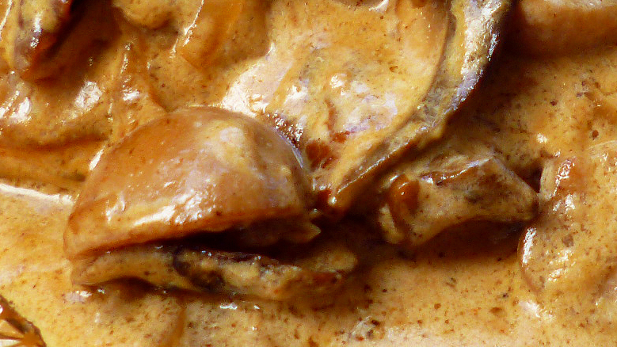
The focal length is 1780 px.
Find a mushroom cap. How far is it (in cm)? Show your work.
Pixel: (188, 181)
Opposite edges: (72, 208), (301, 156)
Size in the image = sqrt((301 - 72)^2 + (208 - 156)^2) = 235 px
Actual size: about 2.3 cm
Depth = focal length * actual size / size in the image = 1780 * 2.3 / 235 = 17.4 cm
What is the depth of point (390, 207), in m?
0.178
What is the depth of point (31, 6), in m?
0.183
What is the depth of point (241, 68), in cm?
18.7
